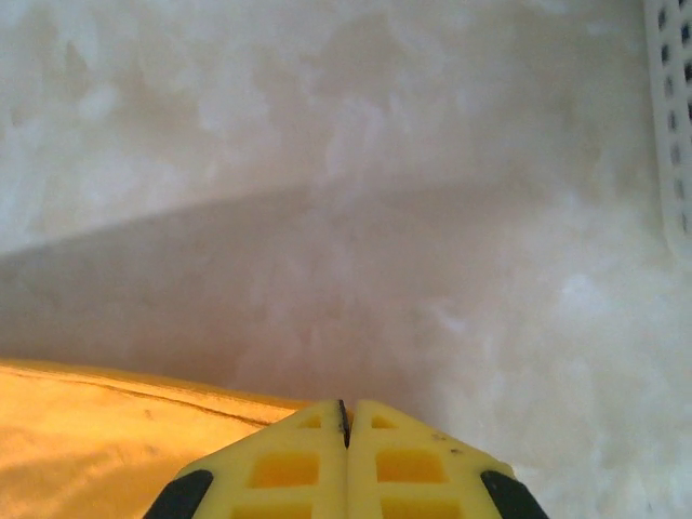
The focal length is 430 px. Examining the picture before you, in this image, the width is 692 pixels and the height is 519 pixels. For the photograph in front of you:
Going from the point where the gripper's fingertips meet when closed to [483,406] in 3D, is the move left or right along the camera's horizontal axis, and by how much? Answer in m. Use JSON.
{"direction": "right", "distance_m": 0.052}

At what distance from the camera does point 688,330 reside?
15.4 cm

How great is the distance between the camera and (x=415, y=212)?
160mm

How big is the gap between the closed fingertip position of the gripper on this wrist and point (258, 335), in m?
0.08

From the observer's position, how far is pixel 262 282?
0.543ft

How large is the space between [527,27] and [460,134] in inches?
1.78

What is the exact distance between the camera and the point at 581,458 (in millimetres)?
159

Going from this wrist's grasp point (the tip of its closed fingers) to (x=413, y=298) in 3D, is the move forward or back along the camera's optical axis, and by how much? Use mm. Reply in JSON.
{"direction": "forward", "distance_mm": 68}

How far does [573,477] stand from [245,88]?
0.637ft

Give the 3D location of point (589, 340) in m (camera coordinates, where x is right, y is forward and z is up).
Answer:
(0.091, 0.157, -0.028)

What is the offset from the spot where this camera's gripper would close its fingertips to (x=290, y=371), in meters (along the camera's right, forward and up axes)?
(-0.022, 0.073, -0.007)

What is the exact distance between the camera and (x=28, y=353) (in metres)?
0.17

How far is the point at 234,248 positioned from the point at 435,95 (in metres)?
0.10

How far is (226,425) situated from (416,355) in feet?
0.26

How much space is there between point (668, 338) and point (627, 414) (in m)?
0.03

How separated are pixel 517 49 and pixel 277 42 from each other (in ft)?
0.29

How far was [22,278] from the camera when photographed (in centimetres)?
17.3

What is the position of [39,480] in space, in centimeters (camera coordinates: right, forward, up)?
(-12.7, 17.5, -9.0)

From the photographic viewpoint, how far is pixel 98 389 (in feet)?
0.54

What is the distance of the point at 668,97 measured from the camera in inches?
5.32

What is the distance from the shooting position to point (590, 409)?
6.23 inches

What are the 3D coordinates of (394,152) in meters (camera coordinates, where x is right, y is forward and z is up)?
(0.018, 0.160, 0.042)
